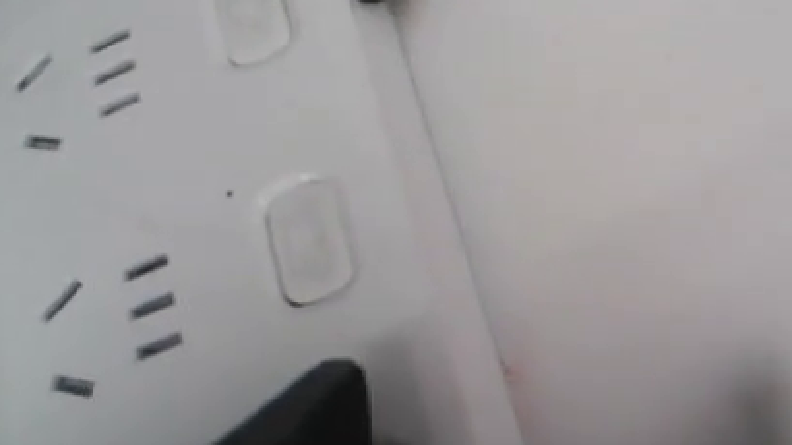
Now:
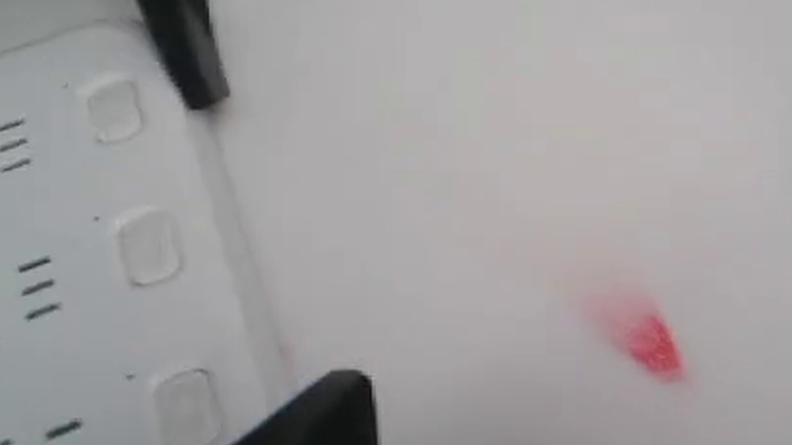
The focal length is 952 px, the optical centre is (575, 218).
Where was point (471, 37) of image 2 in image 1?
out of view
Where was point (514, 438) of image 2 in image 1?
out of view
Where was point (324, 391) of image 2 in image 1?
on the gripper
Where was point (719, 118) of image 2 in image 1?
out of view
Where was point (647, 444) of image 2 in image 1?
out of view
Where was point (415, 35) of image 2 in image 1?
out of view
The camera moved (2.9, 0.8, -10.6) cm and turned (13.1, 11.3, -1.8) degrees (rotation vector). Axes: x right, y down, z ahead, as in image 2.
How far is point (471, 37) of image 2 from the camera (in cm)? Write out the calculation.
Same point in image 1: out of view, so can't triangulate
Depth by eye ≈ 28.6 cm
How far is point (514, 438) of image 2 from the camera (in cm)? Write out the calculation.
Same point in image 1: out of view, so can't triangulate
Depth by eye ≈ 22.9 cm
